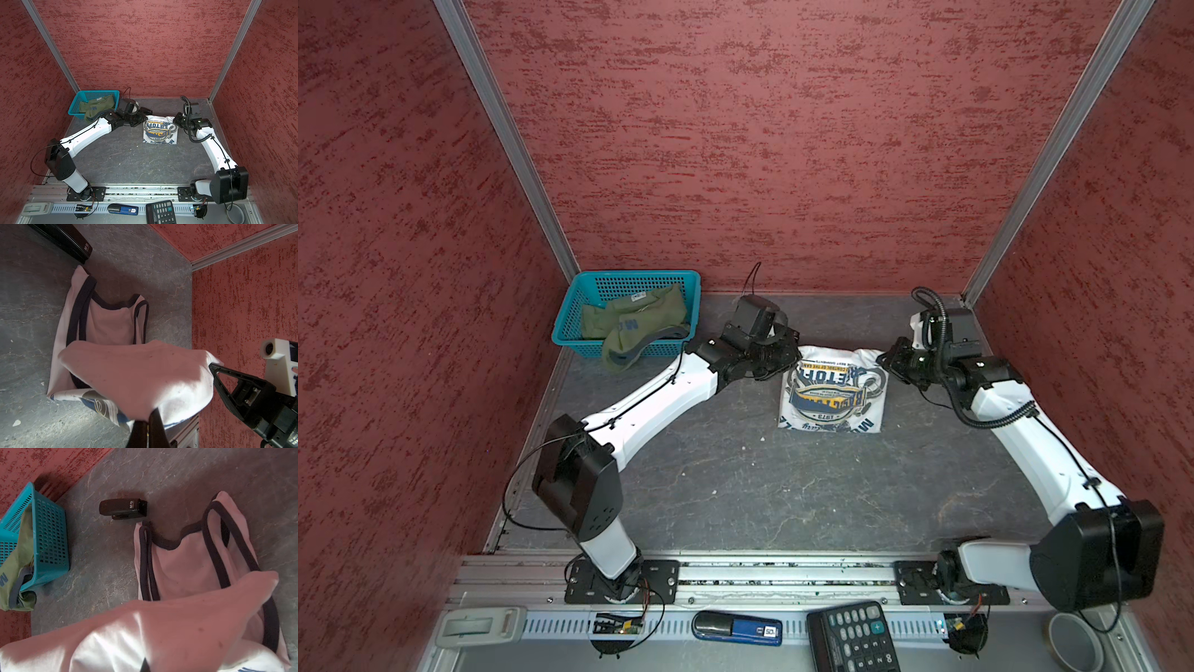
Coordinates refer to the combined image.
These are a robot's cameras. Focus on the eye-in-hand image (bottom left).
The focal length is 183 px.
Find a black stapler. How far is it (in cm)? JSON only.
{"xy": [124, 507], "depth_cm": 36.0}
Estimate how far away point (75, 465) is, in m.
0.523
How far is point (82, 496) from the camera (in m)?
0.528
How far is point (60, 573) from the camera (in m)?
0.526
